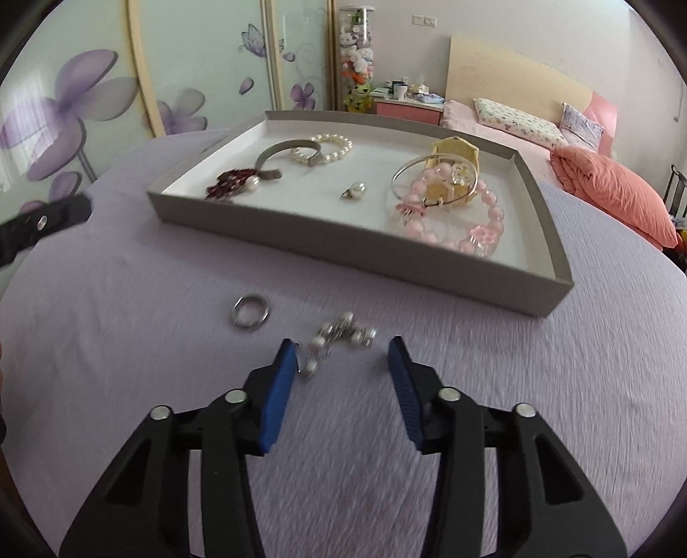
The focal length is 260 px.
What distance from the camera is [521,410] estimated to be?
0.061 m

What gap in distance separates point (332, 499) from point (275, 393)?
0.057 metres

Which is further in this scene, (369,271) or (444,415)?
(369,271)

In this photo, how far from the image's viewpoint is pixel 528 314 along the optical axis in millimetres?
136

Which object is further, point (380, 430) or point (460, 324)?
point (460, 324)

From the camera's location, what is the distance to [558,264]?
126 millimetres

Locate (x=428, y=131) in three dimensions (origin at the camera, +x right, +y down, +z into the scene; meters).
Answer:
(0.098, -0.169, 0.258)

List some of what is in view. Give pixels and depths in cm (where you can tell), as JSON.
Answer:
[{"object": "small pearl earring", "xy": [354, 190], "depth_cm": 20.1}, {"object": "silver ring", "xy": [250, 311]}, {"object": "pearl bracelet", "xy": [332, 148]}, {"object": "metal cuff", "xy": [275, 159], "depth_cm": 25.9}, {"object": "grey shallow tray", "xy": [326, 252], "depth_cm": 15.7}, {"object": "gold bangle", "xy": [433, 180]}]

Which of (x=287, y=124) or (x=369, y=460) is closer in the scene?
(x=369, y=460)

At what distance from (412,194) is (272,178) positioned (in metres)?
0.127

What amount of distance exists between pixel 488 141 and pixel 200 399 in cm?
34.6

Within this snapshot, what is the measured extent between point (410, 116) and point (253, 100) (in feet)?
3.377

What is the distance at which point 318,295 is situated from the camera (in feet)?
0.493

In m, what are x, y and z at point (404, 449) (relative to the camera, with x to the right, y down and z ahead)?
(0.027, 0.075, 0.097)

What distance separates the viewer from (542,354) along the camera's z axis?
4.70 inches

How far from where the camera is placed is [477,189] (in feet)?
0.582

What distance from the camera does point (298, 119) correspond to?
0.297 meters

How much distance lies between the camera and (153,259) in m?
0.173
